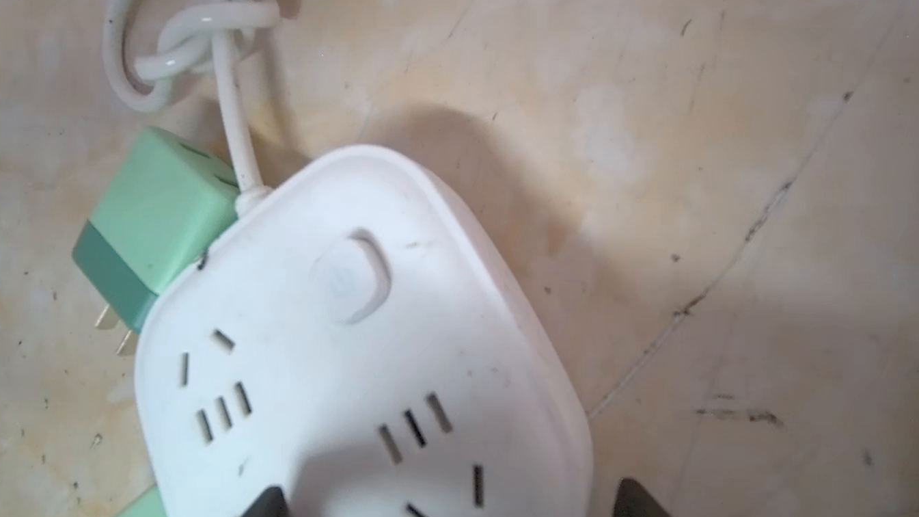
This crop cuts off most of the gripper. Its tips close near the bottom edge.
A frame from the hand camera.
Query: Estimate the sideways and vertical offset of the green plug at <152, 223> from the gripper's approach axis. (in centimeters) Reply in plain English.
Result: In the gripper's frame, pointing the fingers straight at the green plug at <152, 223> calls for a shift of 8.1 cm to the left and 3.6 cm up.
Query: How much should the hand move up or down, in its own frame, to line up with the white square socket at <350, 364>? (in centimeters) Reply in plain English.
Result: The TCP, moving up or down in the tool frame to center on the white square socket at <350, 364>, needs to go 2.4 cm up.
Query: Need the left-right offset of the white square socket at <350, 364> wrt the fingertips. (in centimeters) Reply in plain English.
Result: In the left-right direction, the white square socket at <350, 364> is displaced from the claw by 1.9 cm to the left.
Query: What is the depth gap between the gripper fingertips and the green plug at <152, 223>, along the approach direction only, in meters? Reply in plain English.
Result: The approach-axis offset between the TCP and the green plug at <152, 223> is 0.058 m.
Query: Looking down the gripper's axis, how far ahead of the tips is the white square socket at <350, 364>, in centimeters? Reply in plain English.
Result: Along where the gripper points, the separation between its tips and the white square socket at <350, 364> is 1.5 cm.
